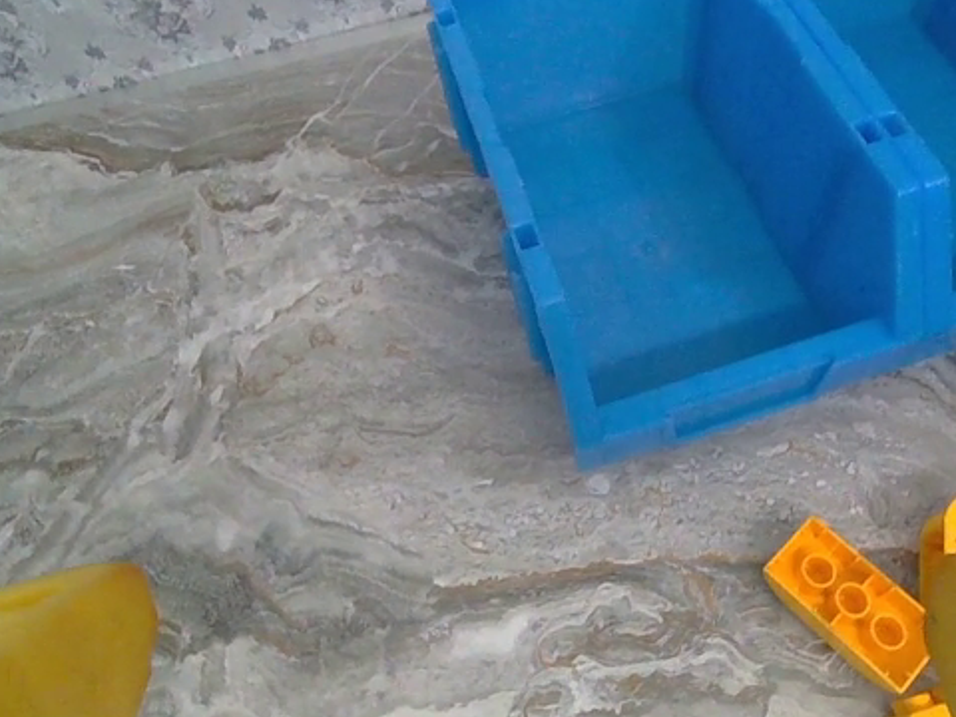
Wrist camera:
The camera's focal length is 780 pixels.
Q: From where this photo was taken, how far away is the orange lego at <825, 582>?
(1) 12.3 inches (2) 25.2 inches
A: 1
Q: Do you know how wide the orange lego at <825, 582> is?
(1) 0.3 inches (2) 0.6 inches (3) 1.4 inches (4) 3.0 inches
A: 3
